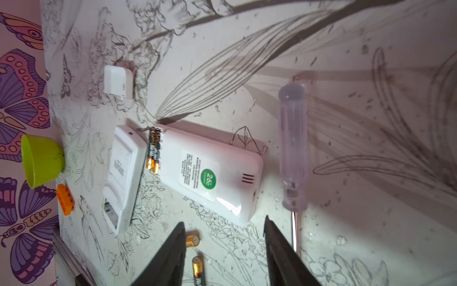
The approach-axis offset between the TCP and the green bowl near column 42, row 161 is 220 mm.
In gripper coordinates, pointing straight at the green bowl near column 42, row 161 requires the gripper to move down.
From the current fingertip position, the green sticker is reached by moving 12 mm to the left, 7 mm up and 43 mm forward.
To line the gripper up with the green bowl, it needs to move 374 mm to the left.
